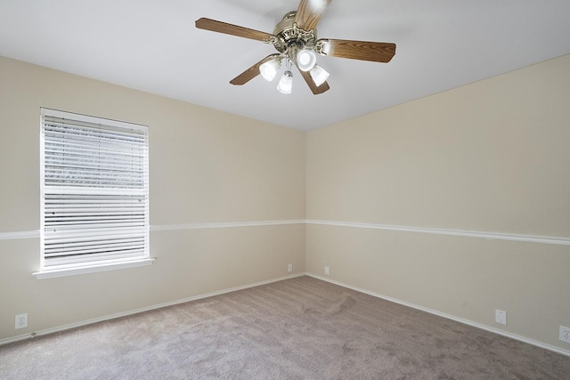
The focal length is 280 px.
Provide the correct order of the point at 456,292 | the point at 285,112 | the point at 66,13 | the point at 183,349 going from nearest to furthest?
the point at 66,13 < the point at 183,349 < the point at 456,292 < the point at 285,112

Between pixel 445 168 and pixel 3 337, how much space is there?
4.64 meters

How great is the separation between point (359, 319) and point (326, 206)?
1919 mm

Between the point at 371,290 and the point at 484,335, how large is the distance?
1357 millimetres

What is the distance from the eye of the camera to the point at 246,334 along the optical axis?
2664mm

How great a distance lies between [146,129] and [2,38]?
52.3 inches

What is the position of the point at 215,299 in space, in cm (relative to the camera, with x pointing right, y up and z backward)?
(-91, -143, -360)

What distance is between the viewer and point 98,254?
9.66ft

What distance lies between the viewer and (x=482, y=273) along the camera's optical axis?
2809mm

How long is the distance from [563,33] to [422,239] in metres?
2.21

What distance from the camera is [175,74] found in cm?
278

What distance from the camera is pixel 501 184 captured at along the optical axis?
272 centimetres

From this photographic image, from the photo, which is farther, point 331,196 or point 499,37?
point 331,196

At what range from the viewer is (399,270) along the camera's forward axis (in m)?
3.50

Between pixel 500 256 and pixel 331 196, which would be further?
pixel 331 196

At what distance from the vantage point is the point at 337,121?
4.30 metres

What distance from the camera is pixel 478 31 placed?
205cm

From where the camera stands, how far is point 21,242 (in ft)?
8.34

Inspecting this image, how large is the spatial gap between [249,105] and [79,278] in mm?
2723

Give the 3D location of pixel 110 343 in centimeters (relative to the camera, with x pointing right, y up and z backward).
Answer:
(-155, -137, -246)

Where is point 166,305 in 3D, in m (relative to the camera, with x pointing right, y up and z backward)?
(-1.44, -1.40, -3.34)

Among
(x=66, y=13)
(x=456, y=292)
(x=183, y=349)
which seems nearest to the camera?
(x=66, y=13)

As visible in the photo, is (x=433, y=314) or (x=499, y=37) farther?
(x=433, y=314)
